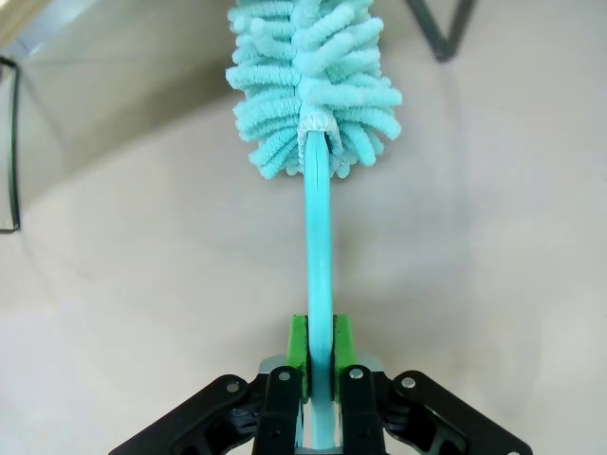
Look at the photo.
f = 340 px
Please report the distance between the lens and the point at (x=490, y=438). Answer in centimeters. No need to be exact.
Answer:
Looks like 7 cm.
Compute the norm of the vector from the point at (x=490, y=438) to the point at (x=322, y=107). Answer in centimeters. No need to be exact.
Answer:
~13 cm
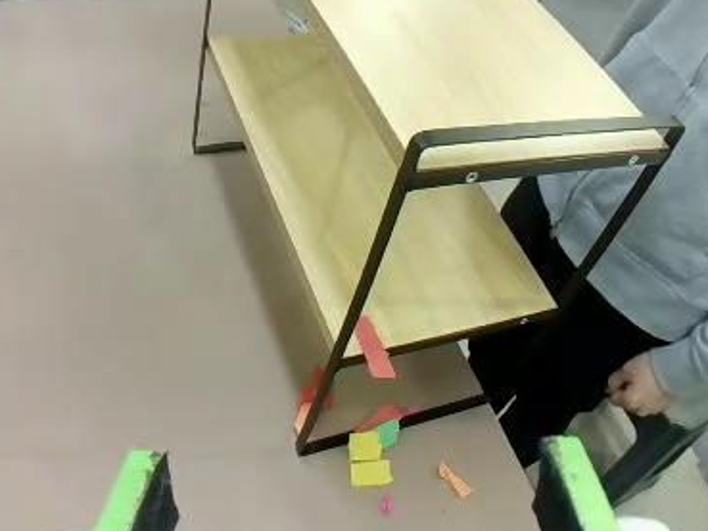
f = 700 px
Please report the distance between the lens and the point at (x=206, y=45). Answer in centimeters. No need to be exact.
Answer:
Looks like 69 cm.
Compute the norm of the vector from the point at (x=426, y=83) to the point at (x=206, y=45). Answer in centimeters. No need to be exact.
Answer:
~38 cm
